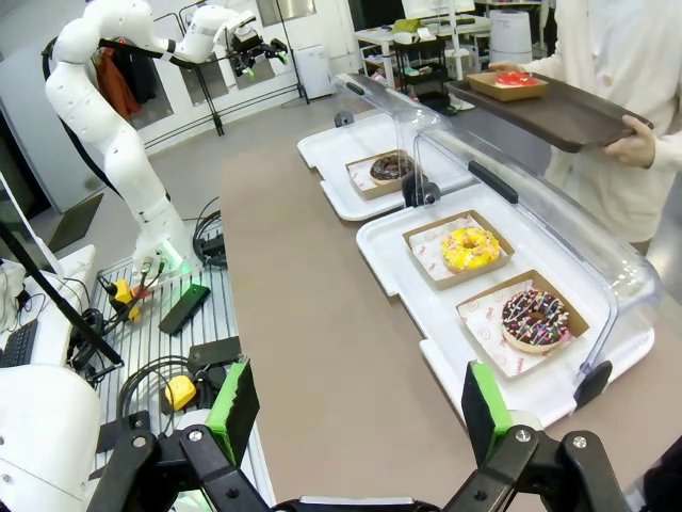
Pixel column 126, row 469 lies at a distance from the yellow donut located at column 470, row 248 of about 2 feet.
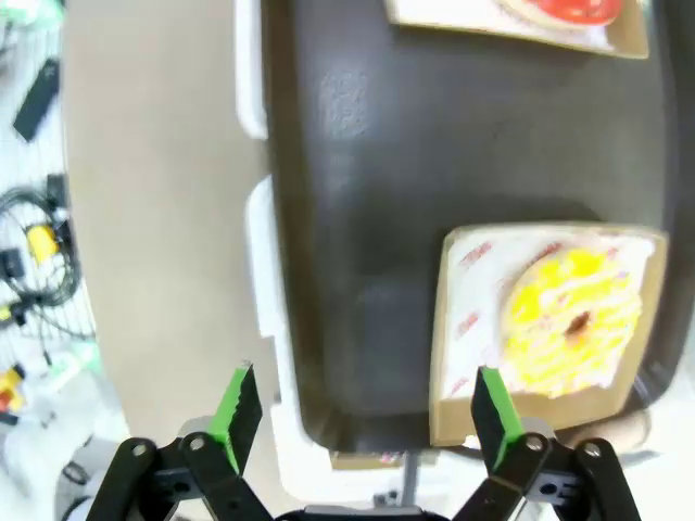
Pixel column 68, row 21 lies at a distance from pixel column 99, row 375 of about 2 feet.
